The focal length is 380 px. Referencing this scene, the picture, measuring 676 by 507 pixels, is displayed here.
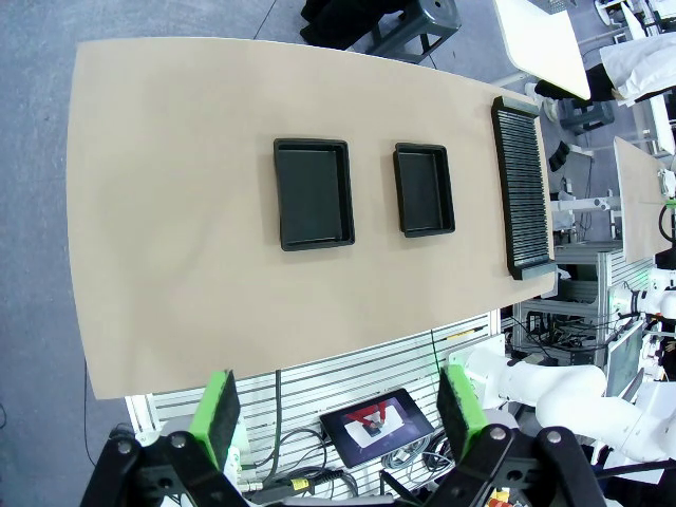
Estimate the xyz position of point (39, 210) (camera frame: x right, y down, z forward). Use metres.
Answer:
(-1.104, -0.179, 1.093)

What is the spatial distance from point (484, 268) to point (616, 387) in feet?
5.021

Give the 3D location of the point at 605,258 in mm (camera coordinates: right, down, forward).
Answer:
(1318, -4, 1552)

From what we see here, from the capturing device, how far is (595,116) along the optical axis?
7.847ft

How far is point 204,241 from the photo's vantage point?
0.585 meters

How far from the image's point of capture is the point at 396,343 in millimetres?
927

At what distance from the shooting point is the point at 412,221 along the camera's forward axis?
0.776m

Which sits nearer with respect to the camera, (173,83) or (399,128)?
(173,83)

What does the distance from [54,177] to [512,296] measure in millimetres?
1581

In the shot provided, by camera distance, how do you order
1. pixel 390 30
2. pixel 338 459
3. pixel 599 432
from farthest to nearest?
pixel 390 30 > pixel 338 459 > pixel 599 432

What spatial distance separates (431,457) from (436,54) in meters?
2.045

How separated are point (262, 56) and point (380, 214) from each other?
14.89 inches

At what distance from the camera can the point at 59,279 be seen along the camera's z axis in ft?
3.759

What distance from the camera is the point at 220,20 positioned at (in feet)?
4.481

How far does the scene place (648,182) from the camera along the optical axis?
1.620 m

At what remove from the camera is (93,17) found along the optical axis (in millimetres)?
1101

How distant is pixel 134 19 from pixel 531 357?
2.729 meters

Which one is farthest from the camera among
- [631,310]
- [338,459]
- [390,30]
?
[390,30]

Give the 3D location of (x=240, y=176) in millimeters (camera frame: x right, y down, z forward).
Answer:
(-162, -136, 608)

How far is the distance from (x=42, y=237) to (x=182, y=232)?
1.003 m

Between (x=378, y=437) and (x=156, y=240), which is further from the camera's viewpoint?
(x=378, y=437)

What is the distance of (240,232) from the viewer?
0.612 meters

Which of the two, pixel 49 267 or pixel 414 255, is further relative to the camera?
pixel 49 267
